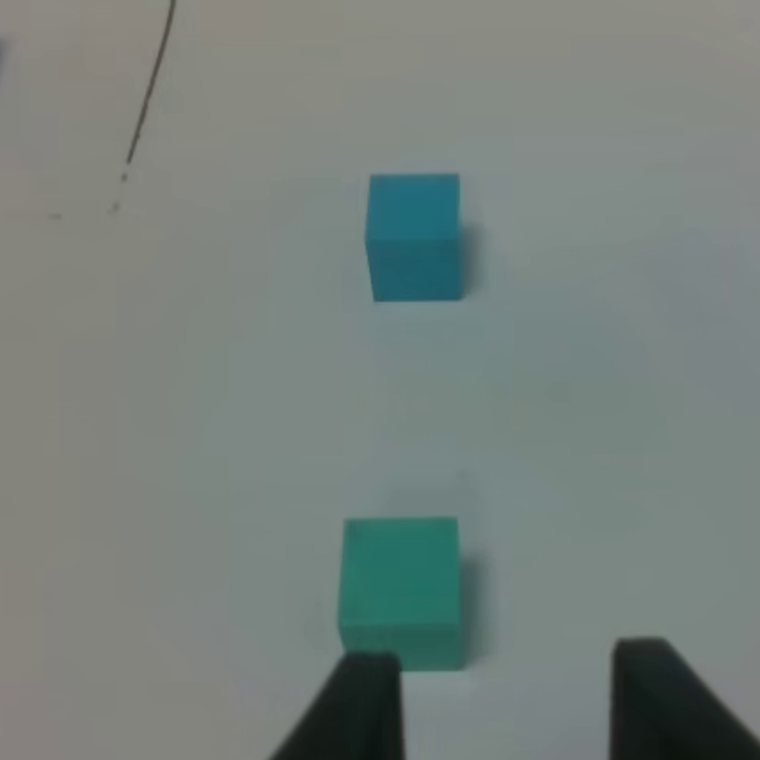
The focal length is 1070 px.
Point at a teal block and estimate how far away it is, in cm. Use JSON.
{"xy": [400, 592], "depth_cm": 35.3}
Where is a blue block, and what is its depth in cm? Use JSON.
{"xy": [416, 237], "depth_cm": 45.2}
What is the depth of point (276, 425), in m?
0.445
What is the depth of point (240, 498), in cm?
42.3
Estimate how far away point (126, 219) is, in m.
0.526
